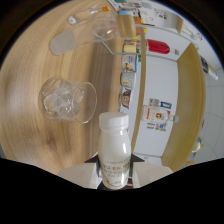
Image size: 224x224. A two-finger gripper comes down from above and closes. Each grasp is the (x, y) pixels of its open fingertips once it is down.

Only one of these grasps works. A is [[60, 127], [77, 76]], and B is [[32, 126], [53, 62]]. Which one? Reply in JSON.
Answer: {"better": "A", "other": "misses"}

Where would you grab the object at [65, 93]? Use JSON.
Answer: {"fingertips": [[65, 127], [73, 74]]}

